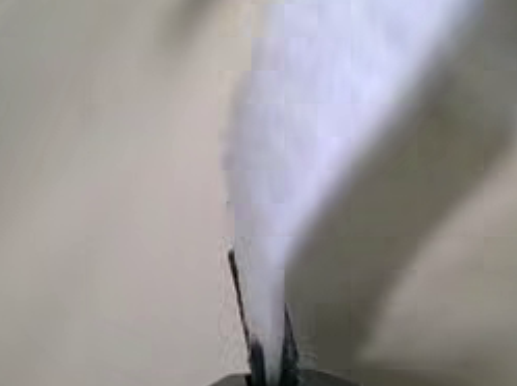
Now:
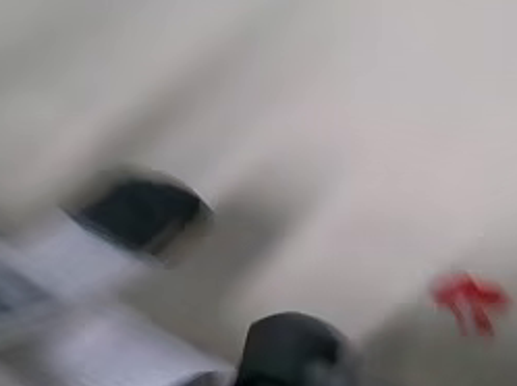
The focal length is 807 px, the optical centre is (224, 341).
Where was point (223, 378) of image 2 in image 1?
on the gripper
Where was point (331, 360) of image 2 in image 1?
on the gripper
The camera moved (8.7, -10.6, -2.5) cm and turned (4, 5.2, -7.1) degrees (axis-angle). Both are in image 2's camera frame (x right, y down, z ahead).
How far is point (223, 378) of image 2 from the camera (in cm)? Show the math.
Match in image 1: it moves with the camera, so can't triangulate
Depth ~ 10.8 cm
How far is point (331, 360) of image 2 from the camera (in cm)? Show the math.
Match in image 1: it moves with the camera, so can't triangulate
Depth ~ 10.5 cm
